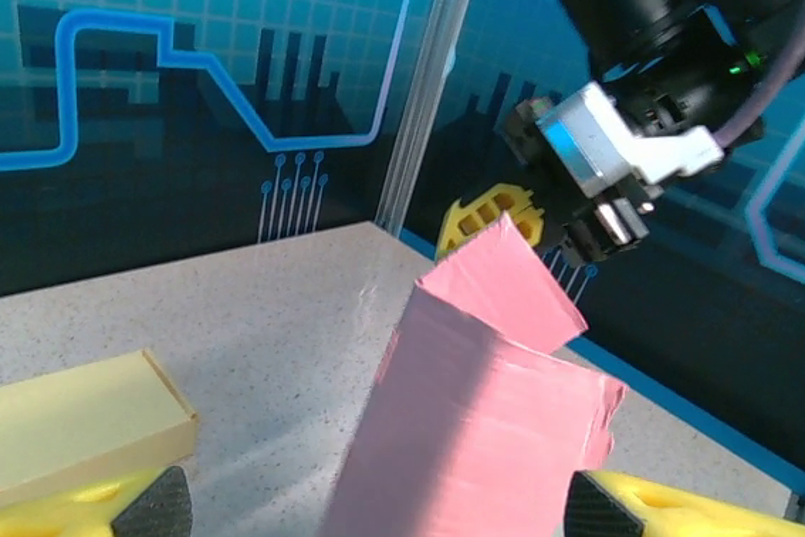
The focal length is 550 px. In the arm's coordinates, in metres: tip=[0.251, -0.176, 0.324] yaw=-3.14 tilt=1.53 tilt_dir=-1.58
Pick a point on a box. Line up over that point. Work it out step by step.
Box: at (51, 434)
Where the gripper would land: below the image
Gap right in the image ≈ -0.188 m
Gap up in the image ≈ 0.237 m
Image right, in the arm's axes = (cos(yaw), sin(yaw)) = (cos(-3.14), sin(-3.14)) = (-1.000, -0.002)
Image up, in the arm's axes = (-sin(yaw), cos(yaw)) = (0.002, -1.000)
Move = gap right × image right + gap up × image up = -0.188 × (-1.000, -0.002) + 0.237 × (0.002, -1.000) = (0.188, -0.237) m
Goal = tip + move = (0.251, -0.176) + (0.188, -0.237) = (0.439, -0.413) m
Distance to move = √(0.188² + (-0.237)²) = 0.303 m
Lined up before moving (within 0.02 m)? 0.303 ≥ 0.02, so no
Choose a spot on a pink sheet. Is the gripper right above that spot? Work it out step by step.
Pink sheet: at (477, 429)
Where the gripper would land: below the image
Gap right in the image ≈ 0.038 m
Gap up in the image ≈ 0.060 m
Image right, in the arm's axes = (cos(yaw), sin(yaw)) = (cos(-3.14), sin(-3.14)) = (-1.000, -0.002)
Image up, in the arm's axes = (-sin(yaw), cos(yaw)) = (0.002, -1.000)
Move = gap right × image right + gap up × image up = 0.038 × (-1.000, -0.002) + 0.060 × (0.002, -1.000) = (-0.038, -0.060) m
Goal = tip + move = (0.251, -0.176) + (-0.038, -0.060) = (0.213, -0.236) m
Distance to move = √((-0.038)² + (-0.060)²) = 0.071 m
Lined up (within 0.02 m)? 0.071 ≥ 0.02, so no
